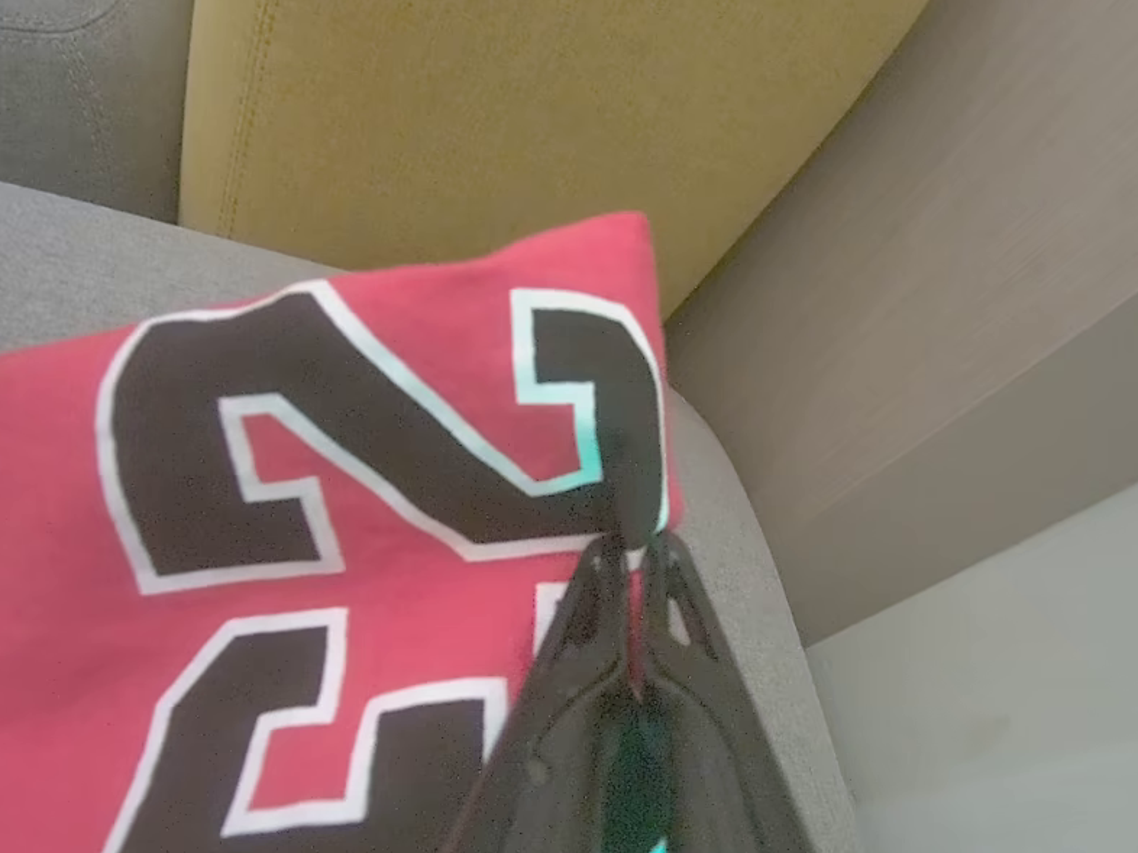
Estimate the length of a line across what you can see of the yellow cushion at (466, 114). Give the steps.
Physical size ≈ 34.9 cm
Edges: (187, 114), (841, 114)
Size in the image = 841 - 187 = 654 px
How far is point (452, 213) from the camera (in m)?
0.38
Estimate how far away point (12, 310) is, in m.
0.22
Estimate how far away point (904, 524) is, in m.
0.42
